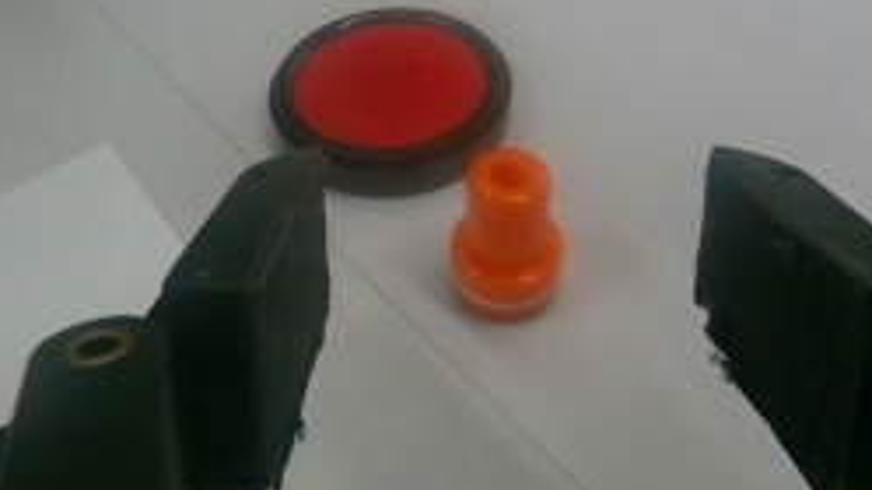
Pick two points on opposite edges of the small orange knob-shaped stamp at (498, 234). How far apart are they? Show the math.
Physical span: about 2.4 cm
Endpoints: (453, 234), (562, 234)
Apparent span = 562 - 453 = 109 px
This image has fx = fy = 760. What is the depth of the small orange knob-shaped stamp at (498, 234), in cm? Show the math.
Depth = focal length * physical span / apparent span = 760 * 2.4 / 109 = 16.7 cm
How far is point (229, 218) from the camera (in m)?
0.08
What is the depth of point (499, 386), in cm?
16.6
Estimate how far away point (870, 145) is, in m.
0.21
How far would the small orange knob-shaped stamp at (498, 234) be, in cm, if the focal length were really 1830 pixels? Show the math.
Depth = focal length * physical span / apparent span = 1830 * 2.4 / 109 = 40.3 cm
